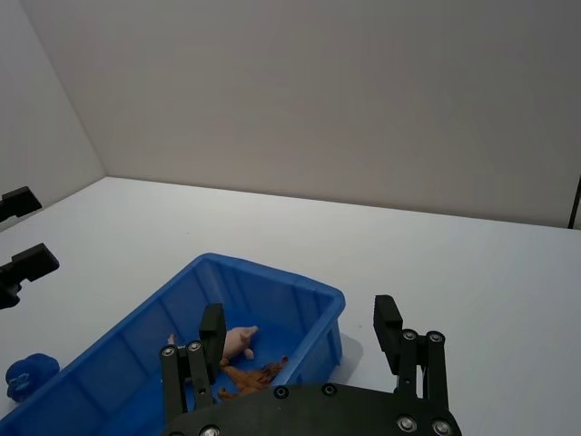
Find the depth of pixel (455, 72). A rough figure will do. 39 cm
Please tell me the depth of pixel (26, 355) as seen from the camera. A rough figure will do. 43 cm
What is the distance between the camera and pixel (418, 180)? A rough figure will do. 48 cm
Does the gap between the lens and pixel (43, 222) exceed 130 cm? no
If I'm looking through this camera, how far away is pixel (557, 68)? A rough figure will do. 34 cm
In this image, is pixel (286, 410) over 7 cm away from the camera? yes
